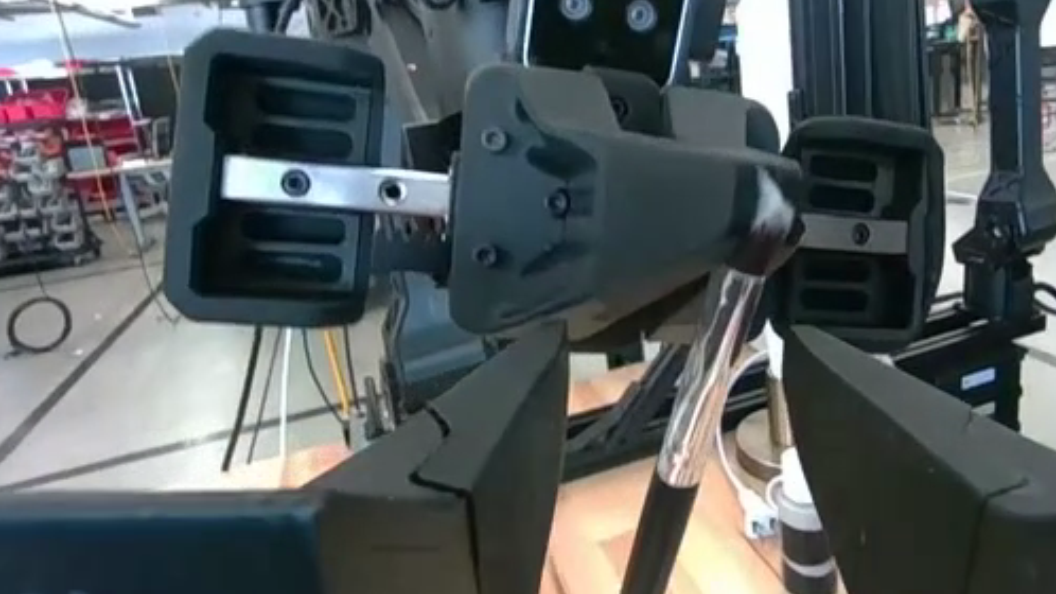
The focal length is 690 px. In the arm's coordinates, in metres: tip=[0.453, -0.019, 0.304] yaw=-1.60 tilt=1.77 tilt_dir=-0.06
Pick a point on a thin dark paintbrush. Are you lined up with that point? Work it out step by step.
Thin dark paintbrush: pixel (698, 414)
Going straight down, the gripper lands at: (678, 351)
Offset right in the picture ≈ 0.002 m
Offset up in the picture ≈ 0.002 m
Picture right, in the arm's axes = (cos(yaw), sin(yaw)) = (cos(-1.60), sin(-1.60)) = (-0.029, -1.000)
Picture up, in the arm's axes = (-sin(yaw), cos(yaw)) = (1.000, -0.029)
Move = offset right × picture right + offset up × picture up = 0.002 × (-0.029, -1.000) + 0.002 × (1.000, -0.029) = (0.002, -0.002) m
Target = tip + move = (0.453, -0.019) + (0.002, -0.002) = (0.455, -0.021) m
Distance to move = √(0.002² + (-0.002)²) = 0.003 m
Lined up (within 0.02 m)? 0.003 < 0.02, so yes
